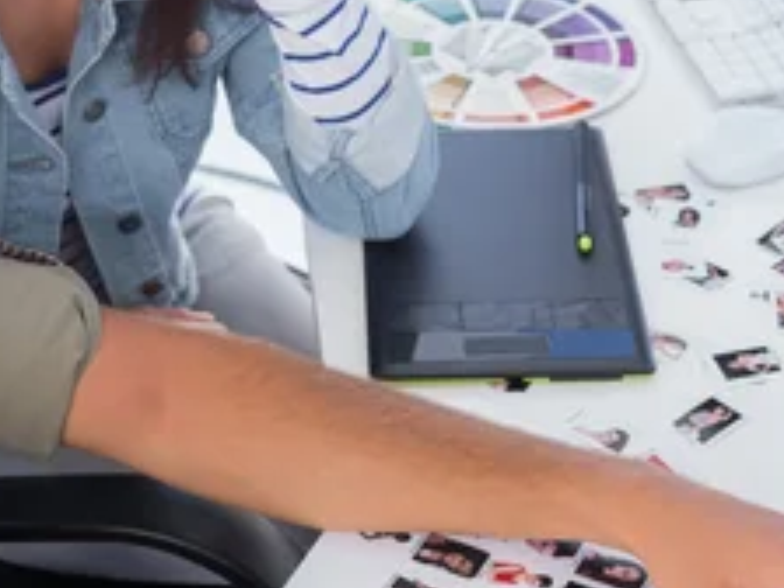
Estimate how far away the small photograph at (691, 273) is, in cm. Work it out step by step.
Edge pixels: (660, 268), (730, 274)
Real span parallel to the image plane ~ 5.4 cm
Apparent span = sqrt((730 - 660)**2 + (274 - 268)**2) = 70 px
Focal length ~ 1860 px
Depth = focal length * real span / apparent span = 1860 * 5.4 / 70 = 143.5 cm
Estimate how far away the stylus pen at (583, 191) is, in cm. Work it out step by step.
Edge pixels: (585, 124), (584, 258)
Real span parallel to the image plane ~ 10.7 cm
Apparent span = sqrt((585 - 584)**2 + (258 - 124)**2) = 134 px
Depth = focal length * real span / apparent span = 1860 * 10.7 / 134 = 148.5 cm
